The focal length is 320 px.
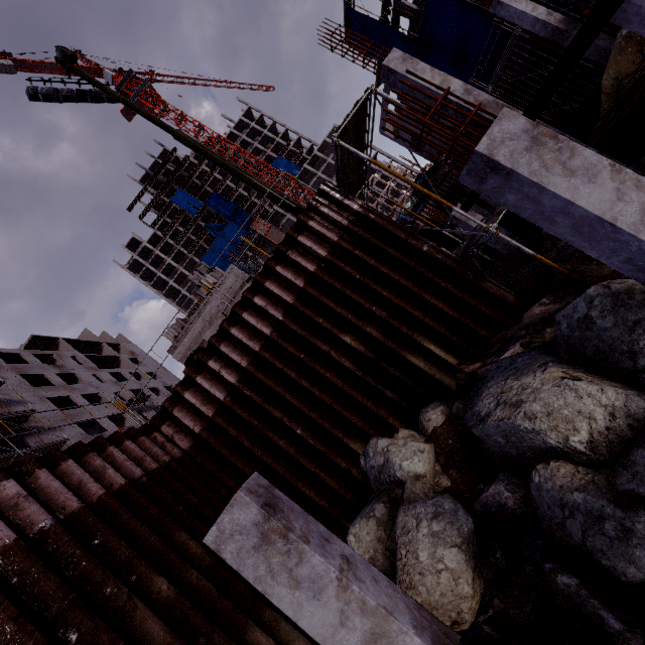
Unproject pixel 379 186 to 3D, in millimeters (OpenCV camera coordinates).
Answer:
(13463, -32049, 76250)

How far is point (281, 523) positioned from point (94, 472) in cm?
461

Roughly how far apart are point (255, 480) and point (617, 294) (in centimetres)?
519

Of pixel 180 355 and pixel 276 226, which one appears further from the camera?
pixel 276 226

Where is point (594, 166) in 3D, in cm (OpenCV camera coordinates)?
(285, -164, 339)

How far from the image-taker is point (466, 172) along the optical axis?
3918mm

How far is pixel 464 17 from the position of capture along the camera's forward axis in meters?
24.8

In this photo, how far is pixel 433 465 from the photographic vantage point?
563 centimetres

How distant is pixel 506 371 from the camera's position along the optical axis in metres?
5.41

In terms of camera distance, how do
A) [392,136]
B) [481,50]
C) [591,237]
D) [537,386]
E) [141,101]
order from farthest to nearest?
1. [141,101]
2. [392,136]
3. [481,50]
4. [537,386]
5. [591,237]

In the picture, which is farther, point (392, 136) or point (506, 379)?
point (392, 136)

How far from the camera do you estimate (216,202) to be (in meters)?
77.4

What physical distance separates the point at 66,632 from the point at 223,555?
87.5 inches

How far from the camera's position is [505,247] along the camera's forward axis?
1341 centimetres

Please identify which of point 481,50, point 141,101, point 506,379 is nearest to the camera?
point 506,379

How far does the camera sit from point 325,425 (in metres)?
7.79

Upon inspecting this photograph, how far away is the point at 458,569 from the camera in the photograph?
357cm

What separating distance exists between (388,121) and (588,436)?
4387 mm

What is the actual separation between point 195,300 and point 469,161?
260 ft

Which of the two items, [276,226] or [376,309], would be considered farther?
[276,226]

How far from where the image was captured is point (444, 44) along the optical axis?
27.4 meters

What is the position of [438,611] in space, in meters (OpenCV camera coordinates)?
(1.27, 3.15, 3.52)

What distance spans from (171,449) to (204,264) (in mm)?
6835
